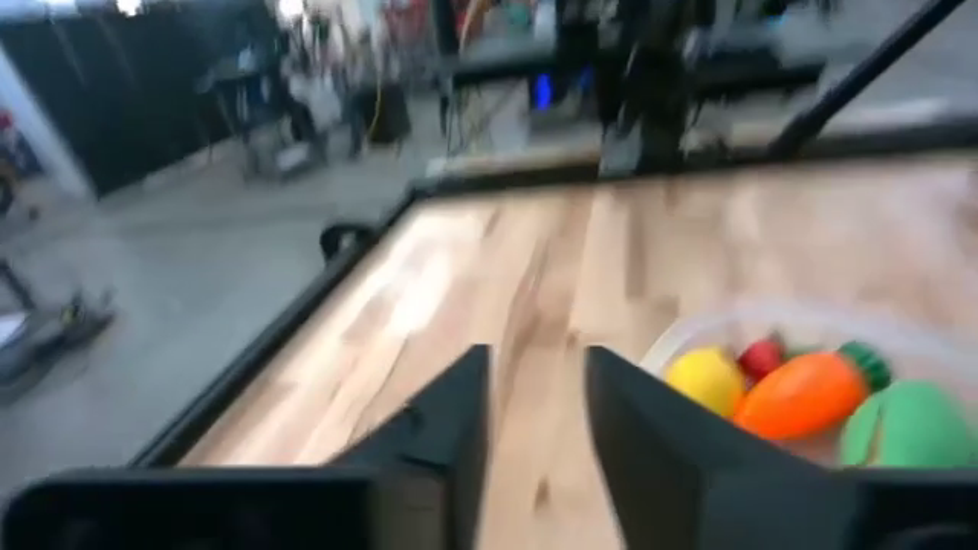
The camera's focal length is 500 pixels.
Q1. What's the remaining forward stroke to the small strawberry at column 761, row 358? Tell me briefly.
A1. 0.176 m in the pointing direction.

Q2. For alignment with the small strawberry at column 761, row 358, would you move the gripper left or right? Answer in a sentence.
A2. Pretty sure it's right.

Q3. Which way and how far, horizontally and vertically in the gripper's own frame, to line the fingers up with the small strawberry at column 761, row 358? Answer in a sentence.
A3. Move 0.157 m right and 0.095 m down.

